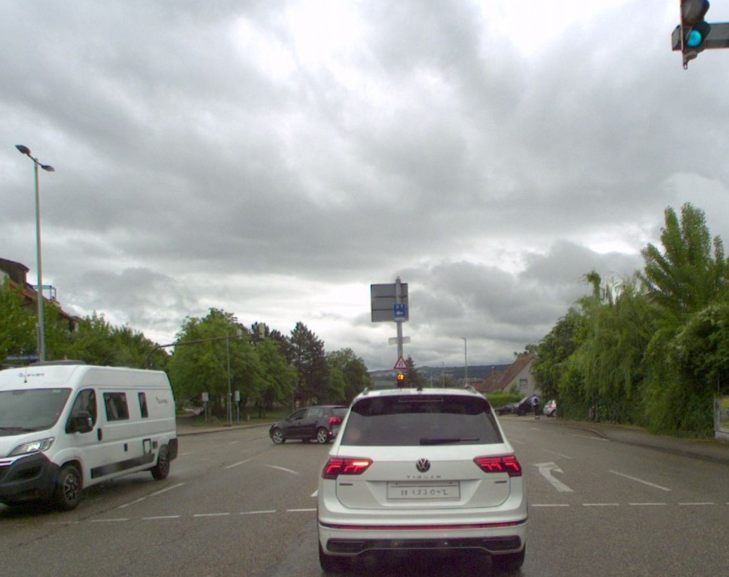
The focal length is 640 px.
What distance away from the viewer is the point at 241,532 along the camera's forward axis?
24.3 ft

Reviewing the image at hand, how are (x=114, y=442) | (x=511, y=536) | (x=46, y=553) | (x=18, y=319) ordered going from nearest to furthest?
(x=511, y=536), (x=46, y=553), (x=114, y=442), (x=18, y=319)

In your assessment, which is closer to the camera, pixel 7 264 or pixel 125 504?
pixel 125 504

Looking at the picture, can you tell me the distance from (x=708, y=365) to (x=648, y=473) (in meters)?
8.73

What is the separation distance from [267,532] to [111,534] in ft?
6.79

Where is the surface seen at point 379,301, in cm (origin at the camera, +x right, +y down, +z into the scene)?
(94, 84, 3481)

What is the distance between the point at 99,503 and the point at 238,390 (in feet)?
170

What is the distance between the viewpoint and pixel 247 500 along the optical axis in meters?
10.0

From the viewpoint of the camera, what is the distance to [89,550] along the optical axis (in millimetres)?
6984

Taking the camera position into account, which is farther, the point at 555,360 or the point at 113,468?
the point at 555,360

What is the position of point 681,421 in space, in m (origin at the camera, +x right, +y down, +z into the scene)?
(11.63, 4.76, 22.27)

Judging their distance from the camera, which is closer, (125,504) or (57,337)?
(125,504)

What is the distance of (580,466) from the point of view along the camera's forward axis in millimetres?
13405

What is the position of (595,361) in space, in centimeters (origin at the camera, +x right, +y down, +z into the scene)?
(1144, 356, 3073)

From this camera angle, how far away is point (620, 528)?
6.95 metres

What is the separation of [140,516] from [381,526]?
5.70 m

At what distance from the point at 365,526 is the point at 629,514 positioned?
4.74m

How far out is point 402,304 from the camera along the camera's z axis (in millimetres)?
34400

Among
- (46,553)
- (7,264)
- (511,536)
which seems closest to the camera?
(511,536)

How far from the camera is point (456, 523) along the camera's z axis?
464 cm

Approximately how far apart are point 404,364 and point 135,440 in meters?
22.0

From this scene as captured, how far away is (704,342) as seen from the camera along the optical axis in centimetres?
1824

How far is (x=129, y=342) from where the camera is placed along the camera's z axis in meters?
67.6
